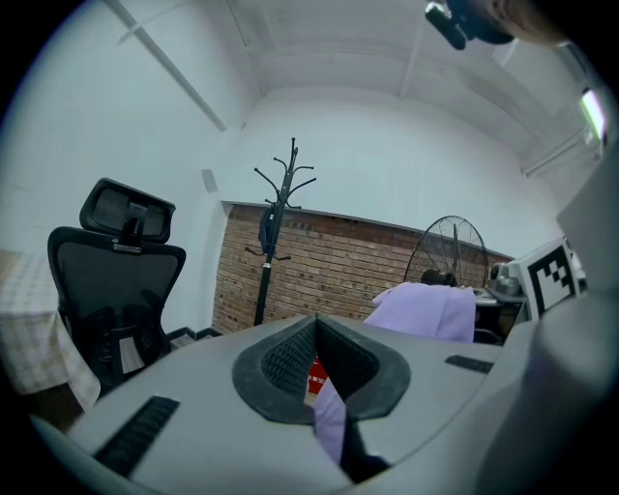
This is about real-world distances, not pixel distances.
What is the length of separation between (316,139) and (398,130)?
81.0cm

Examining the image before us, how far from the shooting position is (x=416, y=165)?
98.9cm

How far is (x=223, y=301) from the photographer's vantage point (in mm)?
1260

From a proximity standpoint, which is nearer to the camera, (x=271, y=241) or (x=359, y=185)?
(x=271, y=241)

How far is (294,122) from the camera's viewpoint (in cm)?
120.6

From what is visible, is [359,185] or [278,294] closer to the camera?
[359,185]

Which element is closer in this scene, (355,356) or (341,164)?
(355,356)

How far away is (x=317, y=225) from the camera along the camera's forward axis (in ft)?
3.929

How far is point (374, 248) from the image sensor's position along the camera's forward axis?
1106mm

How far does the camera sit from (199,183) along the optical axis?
1.058 metres

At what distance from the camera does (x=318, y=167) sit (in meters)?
1.100

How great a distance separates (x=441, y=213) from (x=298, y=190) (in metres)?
1.170

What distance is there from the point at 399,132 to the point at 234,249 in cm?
193.4

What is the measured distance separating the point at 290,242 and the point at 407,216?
946 mm

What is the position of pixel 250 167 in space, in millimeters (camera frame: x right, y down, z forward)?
(-566, -733, 1202)

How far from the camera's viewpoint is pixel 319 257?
1167 millimetres

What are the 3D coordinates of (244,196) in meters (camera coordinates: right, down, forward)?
(-0.581, -0.435, 1.171)
